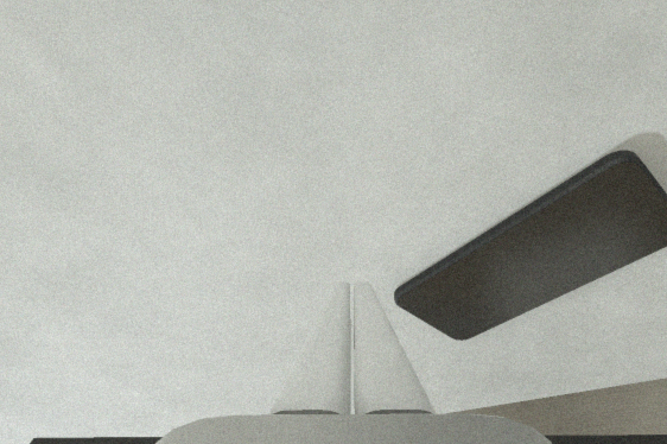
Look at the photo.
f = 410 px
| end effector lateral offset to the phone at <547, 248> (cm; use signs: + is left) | -10.8 |
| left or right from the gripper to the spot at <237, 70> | left |
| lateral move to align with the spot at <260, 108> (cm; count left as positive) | 4.0 |
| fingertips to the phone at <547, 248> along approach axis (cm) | 7.6 |
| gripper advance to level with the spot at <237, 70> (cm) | 7.0 |
